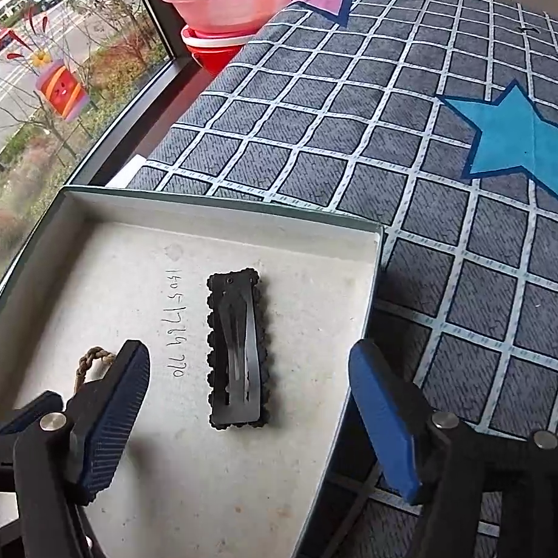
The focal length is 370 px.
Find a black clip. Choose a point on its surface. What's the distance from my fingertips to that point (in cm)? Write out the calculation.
Where the fingertips would meet: at (250, 355), depth: about 12.9 cm
Black clip: at (235, 356), depth: about 17.1 cm
Ahead = object depth - fingertip depth = 17.1 - 12.9 = 4.2 cm
Right of the fingertips: about -0.6 cm
Down from the fingertips: about 1.2 cm
Total distance = sqrt(ahead^2 + right^2 + down^2) = sqrt(4.2^2 + (-0.6)^2 + 1.2^2) = 4.4 cm
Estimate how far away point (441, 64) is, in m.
0.258
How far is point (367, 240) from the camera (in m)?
0.170
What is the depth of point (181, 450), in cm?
16.0
